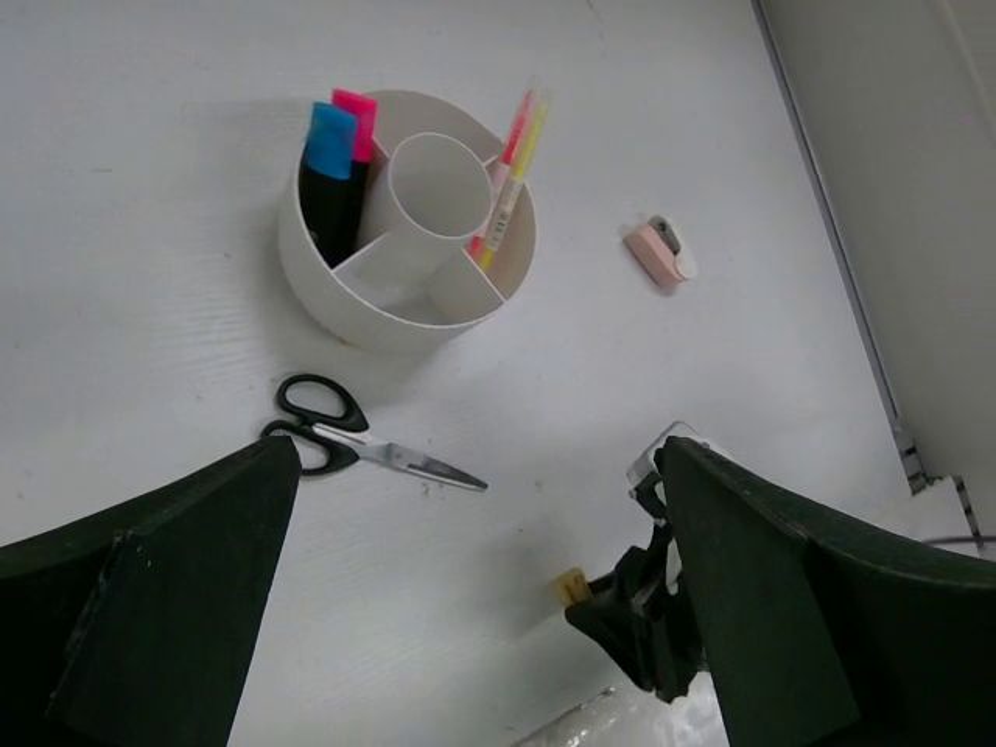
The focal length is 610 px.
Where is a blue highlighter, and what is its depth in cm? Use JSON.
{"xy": [327, 164], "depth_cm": 32.4}
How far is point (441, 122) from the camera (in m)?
0.379
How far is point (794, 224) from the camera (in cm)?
67.6
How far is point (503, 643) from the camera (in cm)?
42.2
